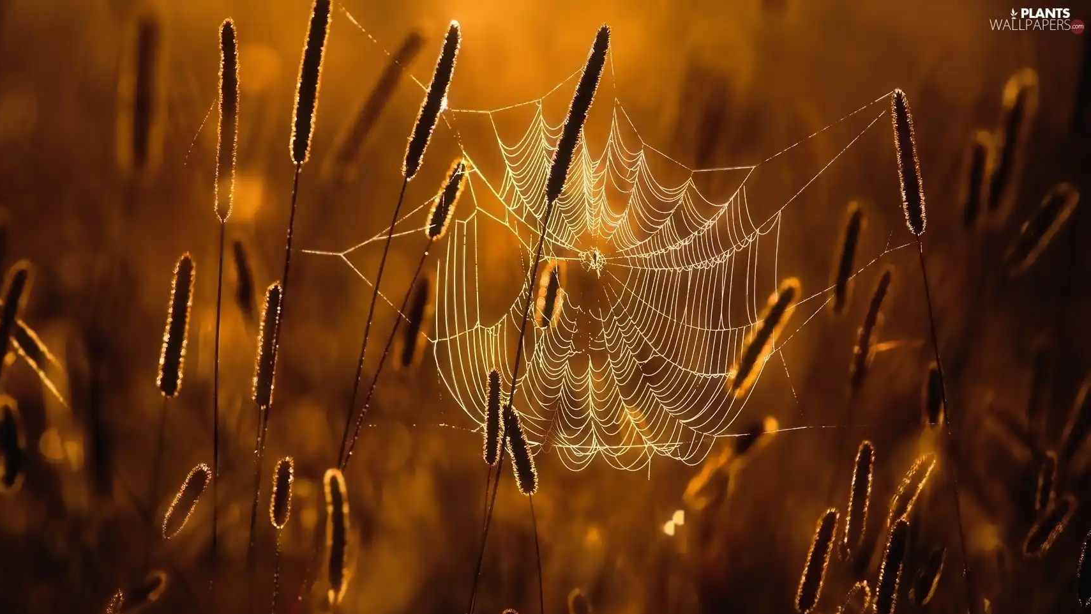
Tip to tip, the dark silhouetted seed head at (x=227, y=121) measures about 6.5 cm.
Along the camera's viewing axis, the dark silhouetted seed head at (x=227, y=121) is 28.2 cm out.
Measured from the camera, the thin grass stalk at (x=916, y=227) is 33.9 cm away.
